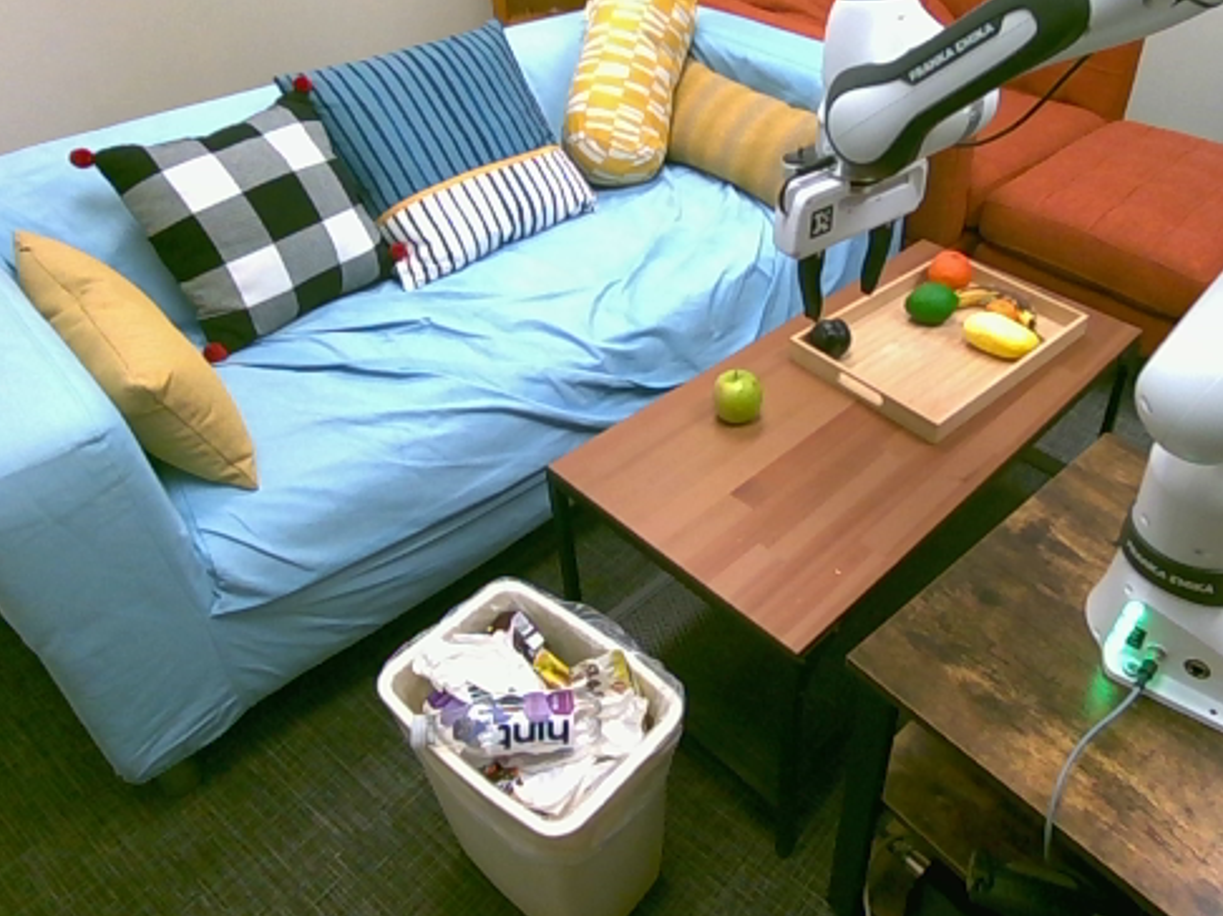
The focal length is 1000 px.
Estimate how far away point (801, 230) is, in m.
1.018
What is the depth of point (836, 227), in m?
1.054
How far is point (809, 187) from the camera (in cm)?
100.4
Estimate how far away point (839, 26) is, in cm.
94.7
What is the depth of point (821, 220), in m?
1.032
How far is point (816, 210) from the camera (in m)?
1.024
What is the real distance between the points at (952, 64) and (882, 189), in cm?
28.7
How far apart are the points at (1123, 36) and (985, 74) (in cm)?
10.6
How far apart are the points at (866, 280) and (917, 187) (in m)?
0.123
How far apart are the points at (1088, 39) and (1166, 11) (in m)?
0.056
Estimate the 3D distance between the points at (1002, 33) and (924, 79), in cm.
7.4
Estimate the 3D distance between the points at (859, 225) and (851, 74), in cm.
23.6
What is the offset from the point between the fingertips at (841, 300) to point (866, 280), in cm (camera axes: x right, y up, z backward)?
3.1, 2.4, -1.3
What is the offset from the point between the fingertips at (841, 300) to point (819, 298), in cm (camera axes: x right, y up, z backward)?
-3.0, 0.0, 5.0
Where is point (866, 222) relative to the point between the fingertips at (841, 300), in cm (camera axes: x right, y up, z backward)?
2.1, 8.1, 6.8
